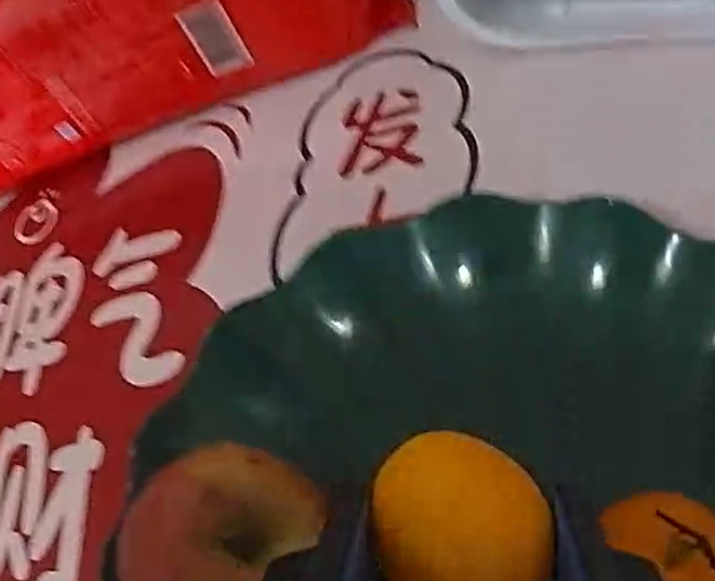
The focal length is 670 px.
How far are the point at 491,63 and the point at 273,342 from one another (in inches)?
6.41

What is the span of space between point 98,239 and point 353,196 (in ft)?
0.447

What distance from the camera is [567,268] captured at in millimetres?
198

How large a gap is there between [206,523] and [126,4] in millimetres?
228

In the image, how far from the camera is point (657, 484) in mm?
165

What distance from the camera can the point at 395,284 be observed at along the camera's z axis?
217 mm

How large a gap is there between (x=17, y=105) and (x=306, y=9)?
15.9 cm

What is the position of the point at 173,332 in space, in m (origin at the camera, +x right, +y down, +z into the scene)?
(-0.076, 0.017, 0.266)

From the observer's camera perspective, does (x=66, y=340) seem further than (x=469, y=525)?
Yes

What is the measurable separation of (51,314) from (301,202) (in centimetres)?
13.7

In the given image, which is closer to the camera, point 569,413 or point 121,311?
point 569,413

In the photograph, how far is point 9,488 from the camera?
25.8 centimetres

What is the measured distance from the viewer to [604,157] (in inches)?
9.39

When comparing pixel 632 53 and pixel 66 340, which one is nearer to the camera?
pixel 632 53

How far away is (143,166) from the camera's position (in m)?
0.331

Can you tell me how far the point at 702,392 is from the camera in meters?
0.170

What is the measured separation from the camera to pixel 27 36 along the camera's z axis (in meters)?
0.271

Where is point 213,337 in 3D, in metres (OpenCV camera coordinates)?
(-0.049, 0.015, 0.222)

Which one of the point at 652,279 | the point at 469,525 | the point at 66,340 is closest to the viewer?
the point at 469,525

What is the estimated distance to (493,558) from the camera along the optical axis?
100 mm

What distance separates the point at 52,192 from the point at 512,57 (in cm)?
26.1

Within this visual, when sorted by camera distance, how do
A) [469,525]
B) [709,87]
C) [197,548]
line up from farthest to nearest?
[709,87]
[197,548]
[469,525]

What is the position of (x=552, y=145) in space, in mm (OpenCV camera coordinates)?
(76, -58, 250)
